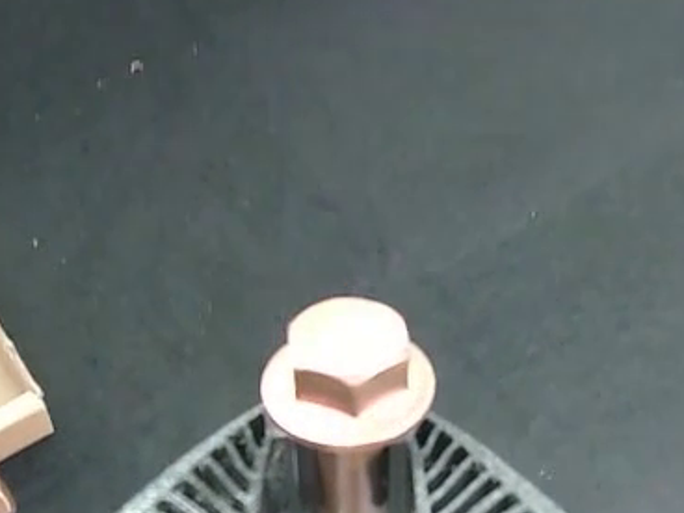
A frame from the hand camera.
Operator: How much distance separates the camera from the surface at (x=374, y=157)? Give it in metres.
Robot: 0.369
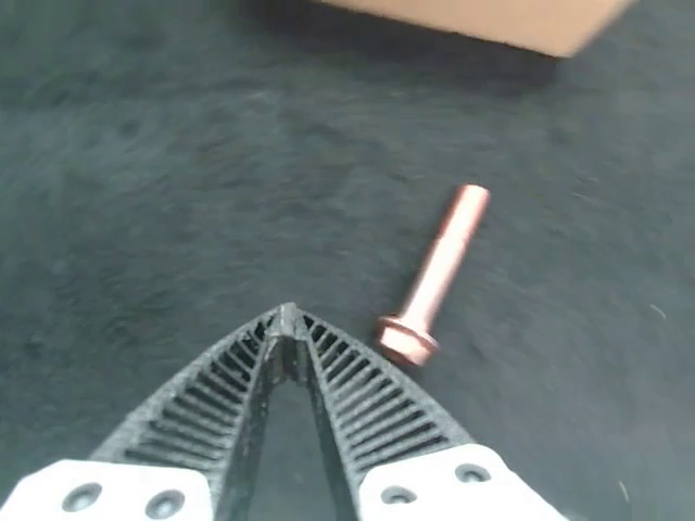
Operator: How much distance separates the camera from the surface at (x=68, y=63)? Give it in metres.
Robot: 0.166
